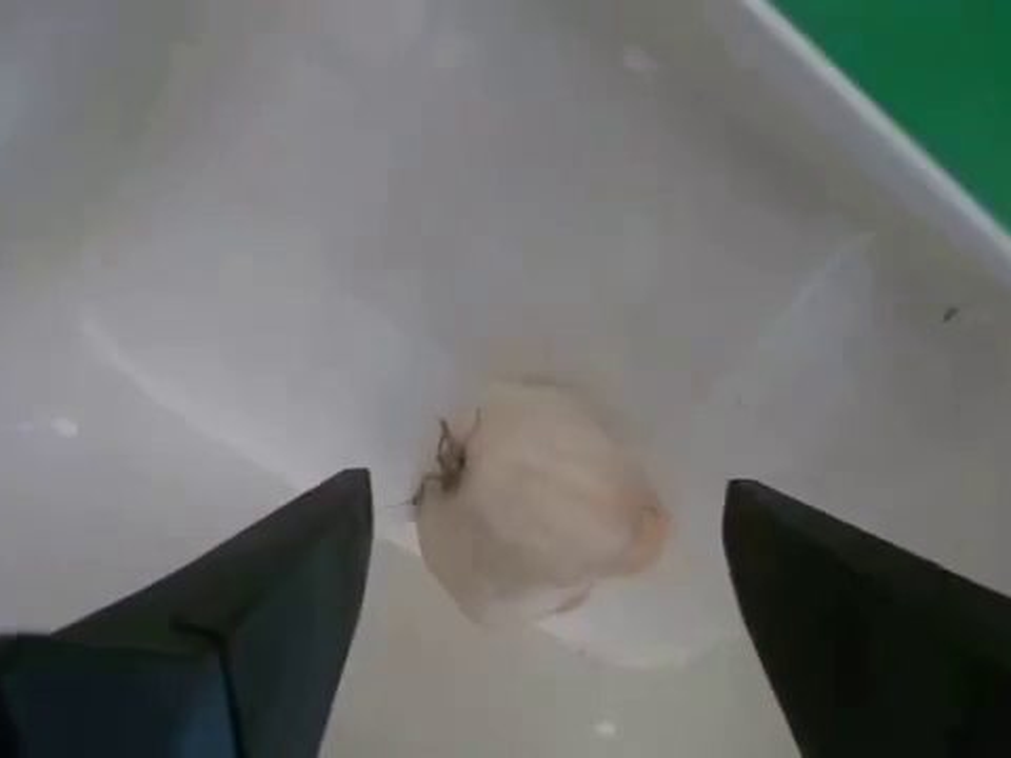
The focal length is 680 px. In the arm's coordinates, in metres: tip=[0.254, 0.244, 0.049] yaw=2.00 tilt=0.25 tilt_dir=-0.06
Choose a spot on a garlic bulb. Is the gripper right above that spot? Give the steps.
Garlic bulb: at (542, 514)
Where the gripper would land: (564, 357)
Error right in the picture ≈ -0.002 m
Error up in the picture ≈ -0.022 m
Picture right, in the arm's axes = (cos(yaw), sin(yaw)) = (cos(2.00), sin(2.00)) = (-0.416, 0.909)
Picture up, in the arm's axes = (-sin(yaw), cos(yaw)) = (-0.909, -0.416)
Move = error right · picture right + error up · picture up = -0.002 · (-0.416, 0.909) + (-0.022) · (-0.909, -0.416) = (0.021, 0.007) m
New position = tip + move = (0.254, 0.244) + (0.021, 0.007) = (0.275, 0.251) m
Length of the move = √(0.021² + 0.007²) = 0.022 m
Lined up (within 0.02 m)? 0.022 ≥ 0.02, so no
